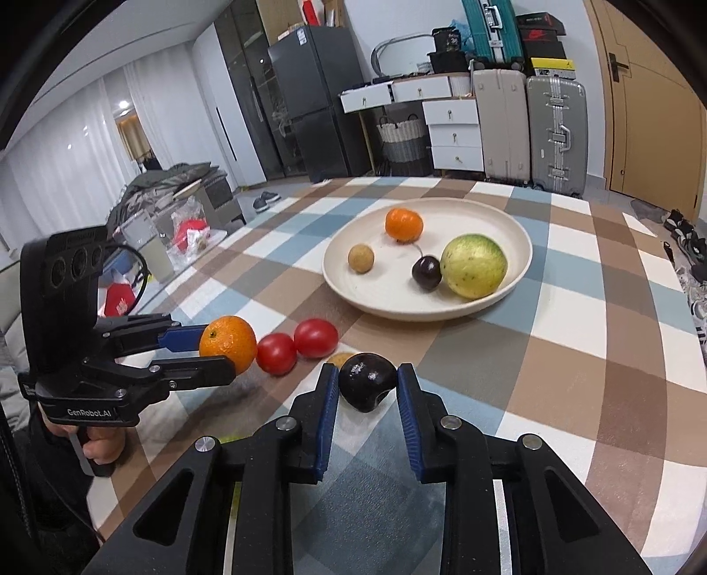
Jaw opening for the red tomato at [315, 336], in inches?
Somewhere near 1.2 in.
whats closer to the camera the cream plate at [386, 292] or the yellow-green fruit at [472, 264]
The yellow-green fruit, by the look of it.
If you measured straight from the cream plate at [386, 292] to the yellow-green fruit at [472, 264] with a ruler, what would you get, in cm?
7.9 cm
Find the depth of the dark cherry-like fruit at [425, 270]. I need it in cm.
Somewhere near 20.4 cm.
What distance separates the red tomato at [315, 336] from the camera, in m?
0.181 m from the camera.
